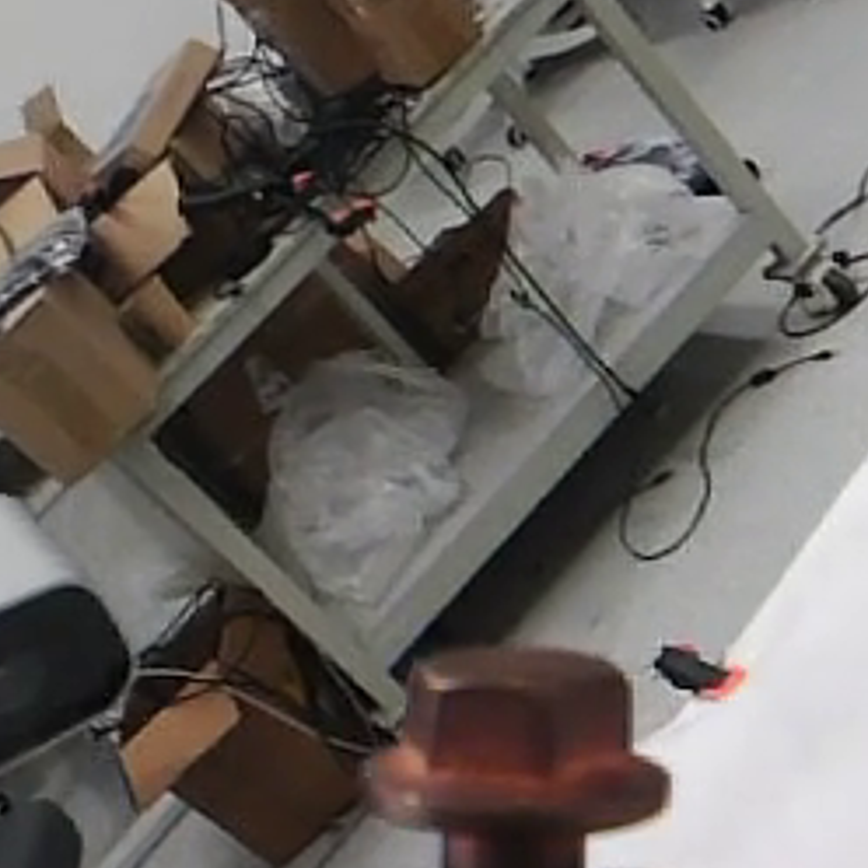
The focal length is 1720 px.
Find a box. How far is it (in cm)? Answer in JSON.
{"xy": [57, 379], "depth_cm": 222.6}
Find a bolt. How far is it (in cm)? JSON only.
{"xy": [519, 761], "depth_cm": 10.6}
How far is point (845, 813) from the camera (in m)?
0.68
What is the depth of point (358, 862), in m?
2.63
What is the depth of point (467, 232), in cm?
299.9
